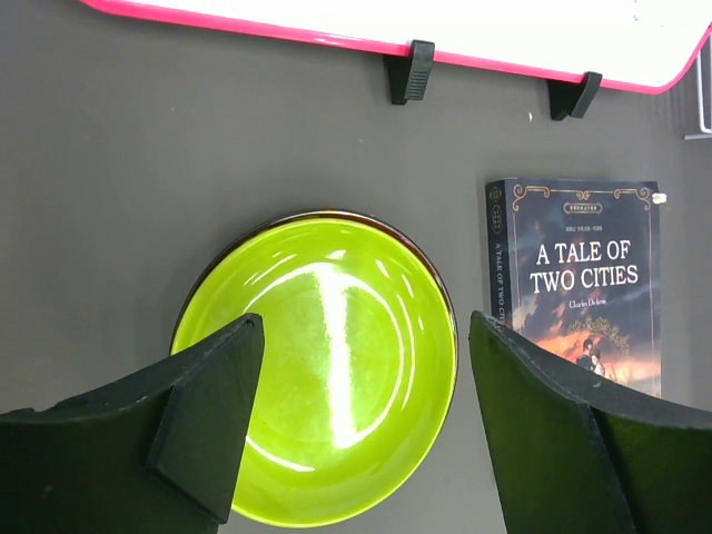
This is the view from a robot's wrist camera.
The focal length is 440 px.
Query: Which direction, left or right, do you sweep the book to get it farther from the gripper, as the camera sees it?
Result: right
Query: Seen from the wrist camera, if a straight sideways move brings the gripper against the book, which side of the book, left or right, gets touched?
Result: left
